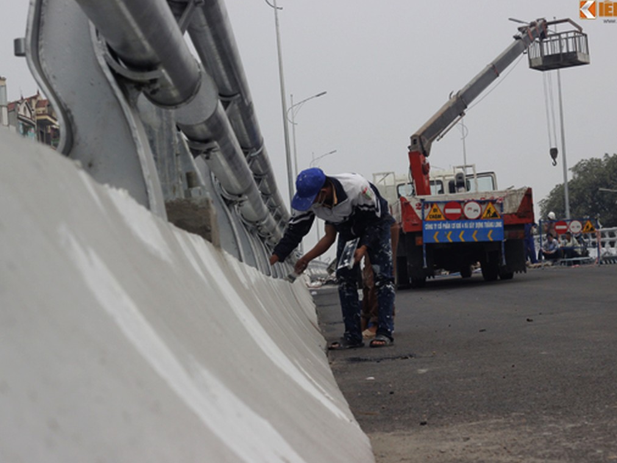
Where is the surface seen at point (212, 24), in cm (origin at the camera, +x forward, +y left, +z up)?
(615, 61, 132)

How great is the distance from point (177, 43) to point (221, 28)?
2237 millimetres

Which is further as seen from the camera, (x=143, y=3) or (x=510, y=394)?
(x=510, y=394)

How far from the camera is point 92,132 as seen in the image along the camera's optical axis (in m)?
3.46

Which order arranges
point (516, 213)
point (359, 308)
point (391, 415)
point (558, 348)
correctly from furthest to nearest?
point (516, 213) > point (359, 308) > point (558, 348) > point (391, 415)

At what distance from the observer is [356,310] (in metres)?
8.24

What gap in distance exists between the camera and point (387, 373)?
587 centimetres

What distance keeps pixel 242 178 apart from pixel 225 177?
475 millimetres

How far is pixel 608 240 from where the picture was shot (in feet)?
121

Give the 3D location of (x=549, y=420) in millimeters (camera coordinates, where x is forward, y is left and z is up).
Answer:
(3691, -926, -726)

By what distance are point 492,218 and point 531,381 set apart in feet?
49.5

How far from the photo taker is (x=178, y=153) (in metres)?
4.49

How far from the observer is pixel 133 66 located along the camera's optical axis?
12.7ft

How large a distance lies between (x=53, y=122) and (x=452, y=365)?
3193 millimetres

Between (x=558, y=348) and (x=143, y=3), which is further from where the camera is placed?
(x=558, y=348)

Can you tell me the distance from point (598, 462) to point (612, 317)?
610cm

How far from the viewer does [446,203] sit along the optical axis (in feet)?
65.0

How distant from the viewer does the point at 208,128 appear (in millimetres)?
6424

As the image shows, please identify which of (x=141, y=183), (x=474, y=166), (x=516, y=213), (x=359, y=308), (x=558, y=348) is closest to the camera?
(x=141, y=183)

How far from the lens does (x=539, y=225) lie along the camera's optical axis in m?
34.0

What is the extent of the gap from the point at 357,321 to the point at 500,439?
4.79 meters

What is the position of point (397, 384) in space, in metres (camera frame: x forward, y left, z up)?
(5.28, -0.49, -0.84)
